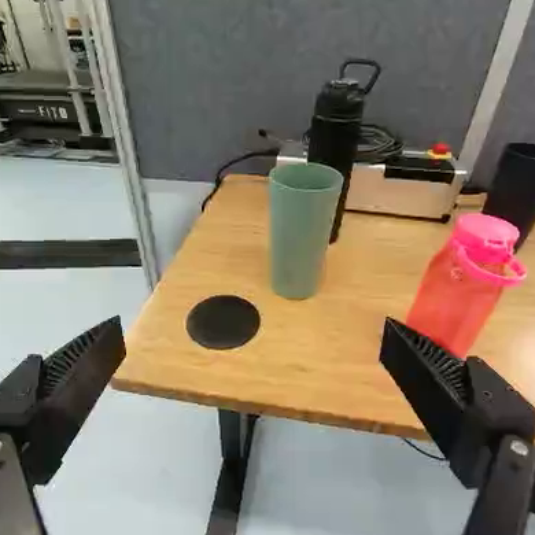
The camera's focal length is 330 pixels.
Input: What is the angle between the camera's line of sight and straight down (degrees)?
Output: 53
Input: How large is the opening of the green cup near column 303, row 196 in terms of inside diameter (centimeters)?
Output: 9
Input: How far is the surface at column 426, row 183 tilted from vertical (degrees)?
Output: 4
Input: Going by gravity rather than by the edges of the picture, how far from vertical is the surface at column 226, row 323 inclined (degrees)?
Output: 90
